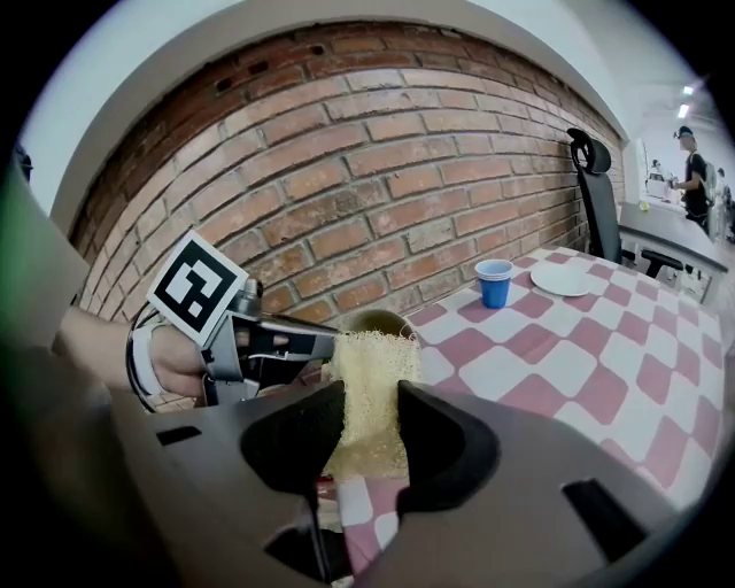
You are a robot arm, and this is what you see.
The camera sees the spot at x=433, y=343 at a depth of 0.309 meters.
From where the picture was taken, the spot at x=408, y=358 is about 0.113 meters away.
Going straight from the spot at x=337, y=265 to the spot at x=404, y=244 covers 0.148 meters.
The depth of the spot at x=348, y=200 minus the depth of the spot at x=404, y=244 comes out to -0.057 meters.
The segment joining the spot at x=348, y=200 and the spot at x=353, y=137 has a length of 0.123 meters.
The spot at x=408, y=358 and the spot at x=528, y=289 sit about 0.405 meters from each other.
